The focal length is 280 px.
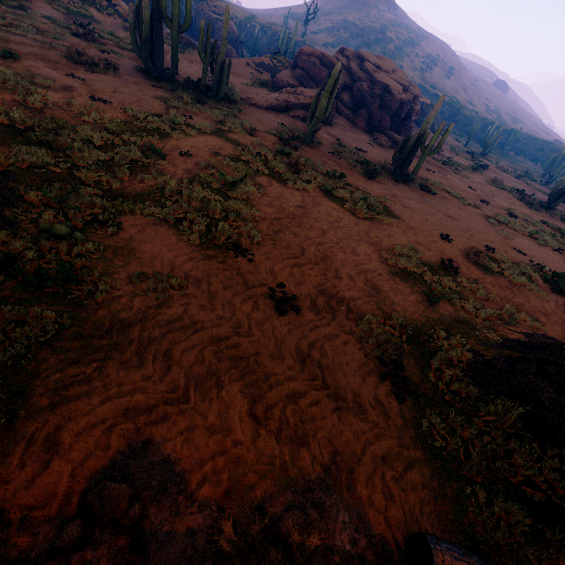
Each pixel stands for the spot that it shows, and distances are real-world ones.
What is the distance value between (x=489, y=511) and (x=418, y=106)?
30492 mm

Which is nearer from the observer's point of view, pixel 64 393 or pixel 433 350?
pixel 64 393

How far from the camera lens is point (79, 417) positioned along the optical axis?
2918 mm

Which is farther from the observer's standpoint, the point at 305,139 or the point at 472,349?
the point at 305,139

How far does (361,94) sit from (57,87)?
21.6 meters

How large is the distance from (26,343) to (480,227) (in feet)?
52.0

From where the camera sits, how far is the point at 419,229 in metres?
10.4

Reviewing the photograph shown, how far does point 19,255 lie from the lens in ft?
12.9

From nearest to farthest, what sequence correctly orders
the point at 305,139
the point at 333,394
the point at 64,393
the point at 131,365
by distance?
the point at 64,393 → the point at 131,365 → the point at 333,394 → the point at 305,139

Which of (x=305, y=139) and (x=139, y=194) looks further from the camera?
(x=305, y=139)

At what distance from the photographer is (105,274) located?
4547mm

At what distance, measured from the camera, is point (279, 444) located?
3311 millimetres

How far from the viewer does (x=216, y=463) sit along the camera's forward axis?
289 centimetres

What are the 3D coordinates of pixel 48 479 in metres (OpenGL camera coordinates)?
(-2.01, -1.70, -2.43)

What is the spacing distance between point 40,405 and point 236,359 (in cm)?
217

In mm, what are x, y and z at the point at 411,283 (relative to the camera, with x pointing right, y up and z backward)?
(3314, -34, -7238)

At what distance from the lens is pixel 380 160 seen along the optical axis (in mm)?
17156

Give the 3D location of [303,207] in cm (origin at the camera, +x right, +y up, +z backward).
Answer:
(65, 235, -881)

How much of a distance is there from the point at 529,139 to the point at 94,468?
84.0 m

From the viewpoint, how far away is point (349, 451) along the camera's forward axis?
138 inches

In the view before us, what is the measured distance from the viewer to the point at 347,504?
119 inches

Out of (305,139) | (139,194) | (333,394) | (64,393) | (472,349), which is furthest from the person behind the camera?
(305,139)

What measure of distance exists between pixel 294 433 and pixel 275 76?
2873 centimetres
